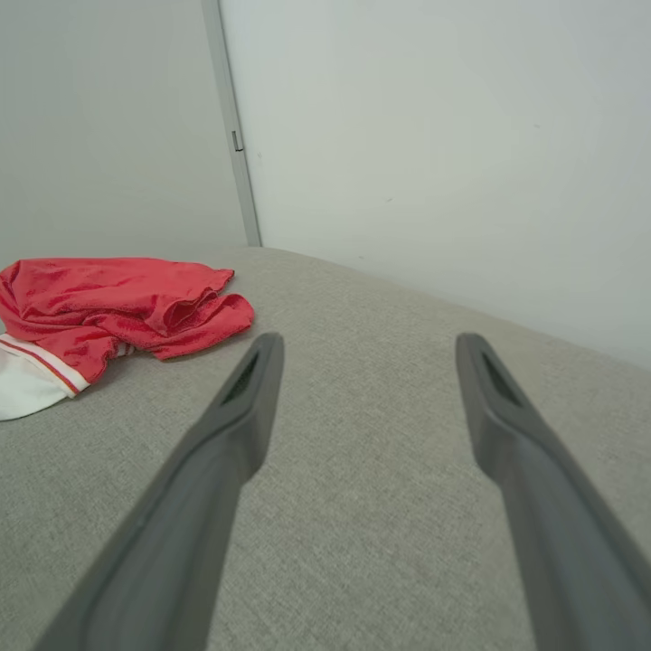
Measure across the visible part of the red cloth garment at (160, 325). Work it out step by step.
Real span ≈ 22.3 cm
Endpoints: (5, 327), (249, 324)
Apparent span = √((249 - 5)² + (327 - 324)²) = 244 px
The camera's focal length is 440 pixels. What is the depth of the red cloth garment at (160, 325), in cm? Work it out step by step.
Depth = focal length × real span / apparent span = 440 × 22.3 / 244 = 40.2 cm
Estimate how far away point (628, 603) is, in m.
0.053
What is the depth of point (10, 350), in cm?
38.7
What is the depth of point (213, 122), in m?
0.769
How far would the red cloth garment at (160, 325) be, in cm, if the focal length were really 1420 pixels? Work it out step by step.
Depth = focal length × real span / apparent span = 1420 × 22.3 / 244 = 129.8 cm
